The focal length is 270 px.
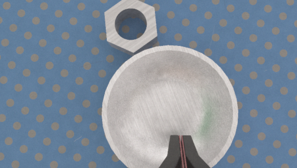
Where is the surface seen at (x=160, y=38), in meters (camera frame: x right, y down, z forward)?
(0.009, -0.031, 0.188)

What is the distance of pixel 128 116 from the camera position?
177 mm

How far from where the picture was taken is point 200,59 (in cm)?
16.3

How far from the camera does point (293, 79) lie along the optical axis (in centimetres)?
18.3

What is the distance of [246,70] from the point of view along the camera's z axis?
0.184 m

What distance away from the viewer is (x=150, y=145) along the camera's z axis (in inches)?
6.94

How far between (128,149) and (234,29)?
0.110 meters

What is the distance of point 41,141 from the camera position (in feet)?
0.608

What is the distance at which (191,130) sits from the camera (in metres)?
0.178

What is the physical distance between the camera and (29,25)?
19.2 centimetres

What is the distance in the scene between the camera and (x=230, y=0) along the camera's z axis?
189 mm

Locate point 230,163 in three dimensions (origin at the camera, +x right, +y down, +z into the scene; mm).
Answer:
(56, 54, 180)

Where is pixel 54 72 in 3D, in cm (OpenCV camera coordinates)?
(-6.5, -0.8, 18.9)

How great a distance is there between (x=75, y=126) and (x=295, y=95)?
15.4cm
